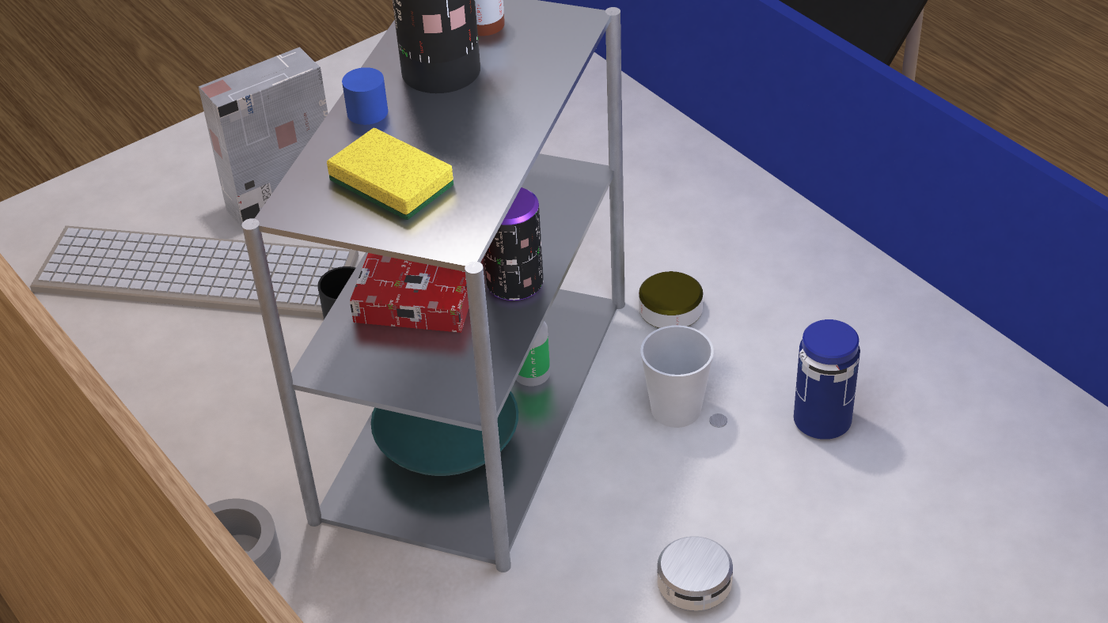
<question>How far is the jar from where the picture was taken?
A) 2.0m B) 3.8m</question>
<answer>A)</answer>
<question>0.03m wide hole, the jar pass or not
A) No B) Yes</question>
<answer>A)</answer>
<question>Estimate how far from the lens the can at (695, 573) is.
A) 1.9m B) 1.0m</question>
<answer>A)</answer>
